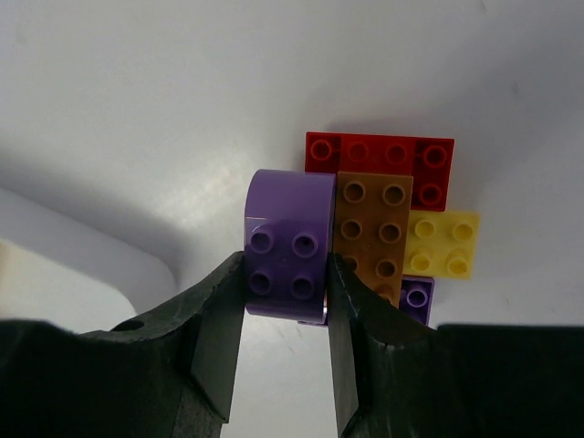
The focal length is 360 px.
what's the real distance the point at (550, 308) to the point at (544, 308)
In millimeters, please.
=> 3 mm
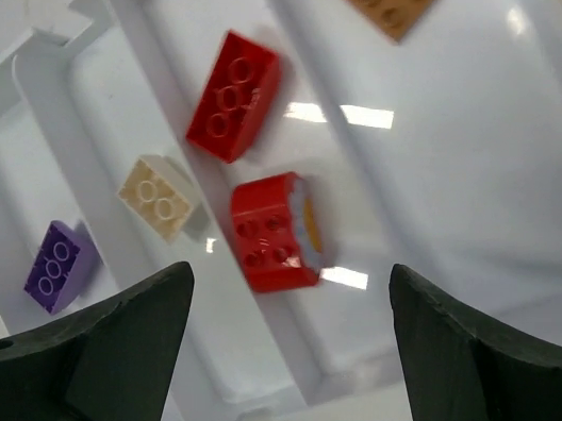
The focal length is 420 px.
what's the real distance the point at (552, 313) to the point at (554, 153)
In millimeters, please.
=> 78 mm
